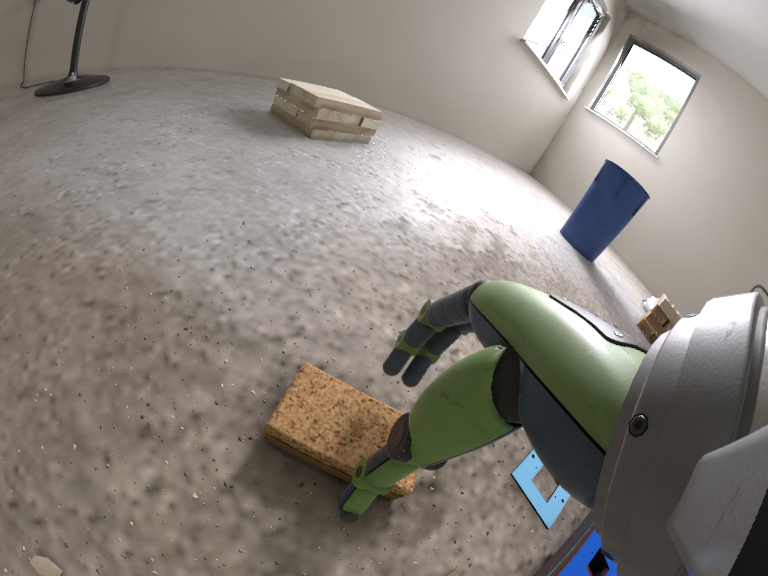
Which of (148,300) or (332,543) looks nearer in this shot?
(332,543)

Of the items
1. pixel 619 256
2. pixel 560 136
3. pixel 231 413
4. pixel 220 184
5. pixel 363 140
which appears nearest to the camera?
pixel 231 413

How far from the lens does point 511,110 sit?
2.299m

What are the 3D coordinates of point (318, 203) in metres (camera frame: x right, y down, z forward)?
(-0.103, -0.133, 0.444)

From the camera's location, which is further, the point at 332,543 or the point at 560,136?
the point at 560,136

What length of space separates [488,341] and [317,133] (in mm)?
730

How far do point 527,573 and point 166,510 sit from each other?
296 millimetres

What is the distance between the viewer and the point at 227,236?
307mm

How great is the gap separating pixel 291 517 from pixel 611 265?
7.164ft

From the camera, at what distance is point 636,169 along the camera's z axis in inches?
89.01

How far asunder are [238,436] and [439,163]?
3.630 ft

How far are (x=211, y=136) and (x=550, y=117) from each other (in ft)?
11.708

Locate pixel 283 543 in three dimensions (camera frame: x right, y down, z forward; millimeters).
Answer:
(-64, 164, 131)

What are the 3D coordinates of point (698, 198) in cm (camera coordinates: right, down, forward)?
(334.6, -95.2, 172.9)

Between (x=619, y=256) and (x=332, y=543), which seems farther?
(x=619, y=256)

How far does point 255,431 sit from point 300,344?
0.299ft

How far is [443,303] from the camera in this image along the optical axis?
15.4 centimetres

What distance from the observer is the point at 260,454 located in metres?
0.171

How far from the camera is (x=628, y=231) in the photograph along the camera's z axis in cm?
247.9

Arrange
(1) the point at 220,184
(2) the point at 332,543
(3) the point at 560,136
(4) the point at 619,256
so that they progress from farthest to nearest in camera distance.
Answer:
(3) the point at 560,136 → (4) the point at 619,256 → (1) the point at 220,184 → (2) the point at 332,543

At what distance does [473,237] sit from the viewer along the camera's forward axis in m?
0.622

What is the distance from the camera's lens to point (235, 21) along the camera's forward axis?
871 millimetres

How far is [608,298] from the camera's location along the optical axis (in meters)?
0.896
